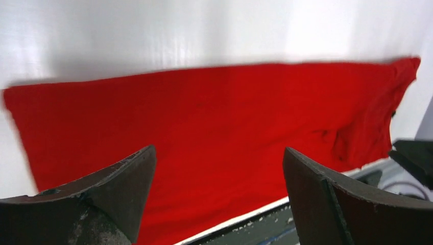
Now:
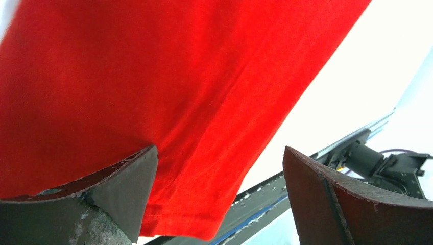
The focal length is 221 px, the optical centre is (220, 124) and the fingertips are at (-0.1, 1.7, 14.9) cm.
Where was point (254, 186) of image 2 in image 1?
[256, 215]
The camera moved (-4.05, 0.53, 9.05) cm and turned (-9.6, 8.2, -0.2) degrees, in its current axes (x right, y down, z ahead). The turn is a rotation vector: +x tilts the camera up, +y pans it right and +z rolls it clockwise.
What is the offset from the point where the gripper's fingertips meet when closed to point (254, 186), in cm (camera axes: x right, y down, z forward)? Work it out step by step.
Match in image 1: (256, 215)
Lens distortion: small
Corrected for the turn = (256, 215) rotated by (9.6, -8.2, 0.2) degrees = (223, 173)
Disparity in x = 223 - 254 = -31 px
Pixels from centre = 223 - 220 = 3 px
Depth = (focal length × move right - pixels from centre × move ahead) / disparity = (221 × (-4.05) - 3 × 9.05) / (-31) = (-895.05 - 27.15) / (-31) = -922.2 / (-31) = 29.7 cm
Right of the camera = (x - centre x) × depth / focal length = (254 - 220) × 29.7 / 221 = 4.6 cm
Down from the camera = (y - centre y) × depth / focal length = (186 - 124) × 29.7 / 221 = 8.3 cm
From the fingertips = (right, down, depth) - fingertips = (4.6, 8.3, 29.7) - (-0.1, 1.7, 14.9) = (4.7, 6.6, 14.8) cm
Would the fingertips close on that exact spot? no
